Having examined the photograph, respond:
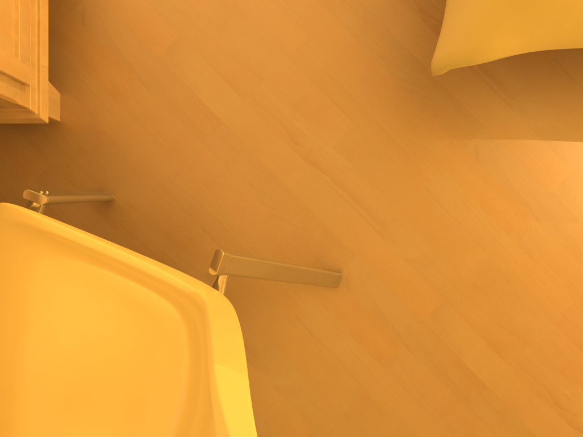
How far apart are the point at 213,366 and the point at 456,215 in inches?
30.5

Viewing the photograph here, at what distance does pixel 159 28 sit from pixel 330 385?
2.78 ft

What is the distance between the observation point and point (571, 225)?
1078 millimetres

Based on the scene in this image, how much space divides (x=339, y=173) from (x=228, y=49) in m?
0.36

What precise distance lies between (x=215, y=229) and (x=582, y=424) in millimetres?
889

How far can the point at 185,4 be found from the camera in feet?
3.54

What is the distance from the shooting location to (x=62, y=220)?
108 cm

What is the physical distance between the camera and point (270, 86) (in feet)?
3.54

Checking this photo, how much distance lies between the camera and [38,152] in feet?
3.54

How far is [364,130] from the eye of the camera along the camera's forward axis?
108 cm

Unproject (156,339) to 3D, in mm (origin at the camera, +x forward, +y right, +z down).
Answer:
(666, -178, 160)

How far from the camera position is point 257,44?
42.5 inches

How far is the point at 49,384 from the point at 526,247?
933mm

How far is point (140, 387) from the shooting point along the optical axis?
0.67 m

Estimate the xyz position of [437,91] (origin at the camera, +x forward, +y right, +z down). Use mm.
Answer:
(1078, 312, -270)

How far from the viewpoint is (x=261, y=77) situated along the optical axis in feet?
3.54

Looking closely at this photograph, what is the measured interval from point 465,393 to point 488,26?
0.75 m

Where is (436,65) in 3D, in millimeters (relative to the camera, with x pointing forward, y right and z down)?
(766, 220, -232)
